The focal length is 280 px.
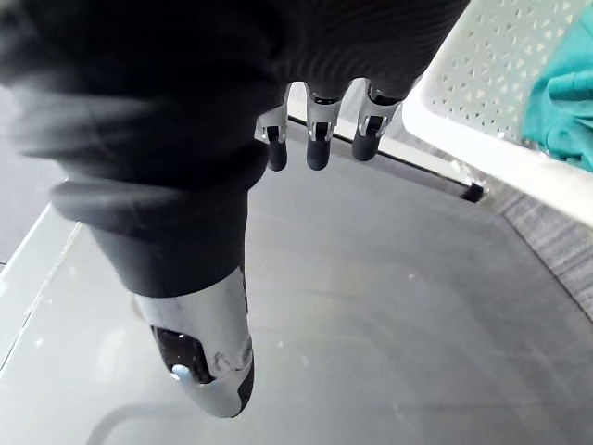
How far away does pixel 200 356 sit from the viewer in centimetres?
7.1

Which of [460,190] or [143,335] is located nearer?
[143,335]

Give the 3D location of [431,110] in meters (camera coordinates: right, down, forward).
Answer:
(0.103, -0.089, 0.202)

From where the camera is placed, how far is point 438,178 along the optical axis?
2.688 ft

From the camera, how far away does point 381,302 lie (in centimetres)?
36.8

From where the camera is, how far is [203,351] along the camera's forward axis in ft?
0.231

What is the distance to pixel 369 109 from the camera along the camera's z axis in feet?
0.486

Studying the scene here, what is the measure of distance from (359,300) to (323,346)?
0.303 feet

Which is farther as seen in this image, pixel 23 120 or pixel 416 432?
pixel 416 432

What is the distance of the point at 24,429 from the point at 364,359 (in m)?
0.271

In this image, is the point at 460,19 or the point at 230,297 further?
the point at 460,19

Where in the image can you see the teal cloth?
[565,103]

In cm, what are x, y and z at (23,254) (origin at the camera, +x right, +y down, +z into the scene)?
(-21.9, 1.8, 22.9)

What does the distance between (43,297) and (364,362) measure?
29.0cm

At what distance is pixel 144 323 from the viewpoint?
22.8 cm

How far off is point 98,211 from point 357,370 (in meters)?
0.288

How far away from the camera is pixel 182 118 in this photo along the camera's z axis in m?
0.046

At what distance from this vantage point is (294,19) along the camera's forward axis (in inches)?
2.01
